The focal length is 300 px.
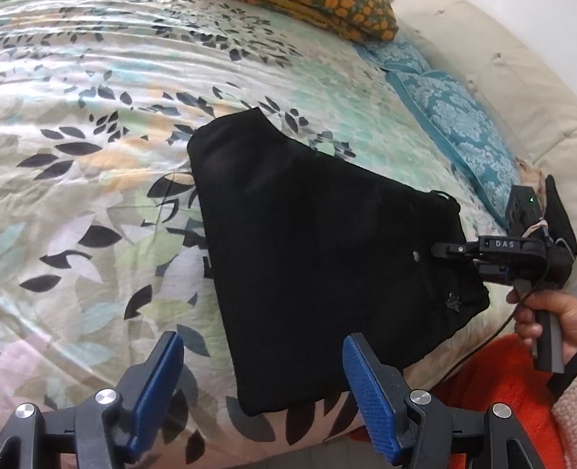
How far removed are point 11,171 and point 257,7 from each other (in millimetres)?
986

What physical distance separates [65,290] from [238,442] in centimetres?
16.0

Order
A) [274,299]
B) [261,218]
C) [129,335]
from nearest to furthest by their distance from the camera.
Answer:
1. [129,335]
2. [274,299]
3. [261,218]

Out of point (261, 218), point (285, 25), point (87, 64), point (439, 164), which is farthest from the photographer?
point (285, 25)

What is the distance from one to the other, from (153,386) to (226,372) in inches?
4.78

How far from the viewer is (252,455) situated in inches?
6.94

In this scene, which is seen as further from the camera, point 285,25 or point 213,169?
point 285,25

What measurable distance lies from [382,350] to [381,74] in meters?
1.009

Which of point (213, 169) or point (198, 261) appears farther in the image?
point (213, 169)

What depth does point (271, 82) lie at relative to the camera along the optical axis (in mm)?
497

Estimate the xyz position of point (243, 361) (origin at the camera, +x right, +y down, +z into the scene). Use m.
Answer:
(-0.029, 0.084, 0.186)

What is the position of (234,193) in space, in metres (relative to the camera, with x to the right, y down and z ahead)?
(-0.044, -0.034, 0.243)

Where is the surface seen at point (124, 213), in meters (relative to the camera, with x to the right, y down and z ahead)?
(-0.130, -0.019, 0.213)

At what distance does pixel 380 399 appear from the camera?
0.077 meters

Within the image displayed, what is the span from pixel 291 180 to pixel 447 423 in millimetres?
232

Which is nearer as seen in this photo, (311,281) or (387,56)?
(311,281)

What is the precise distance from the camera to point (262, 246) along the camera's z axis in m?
0.229

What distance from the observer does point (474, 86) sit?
0.946 m

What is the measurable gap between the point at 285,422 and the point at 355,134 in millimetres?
478

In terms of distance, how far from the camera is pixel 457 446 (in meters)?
0.061

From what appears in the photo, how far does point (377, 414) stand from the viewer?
77mm

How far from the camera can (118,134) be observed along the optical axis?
0.257 metres

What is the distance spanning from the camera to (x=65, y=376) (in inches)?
5.01
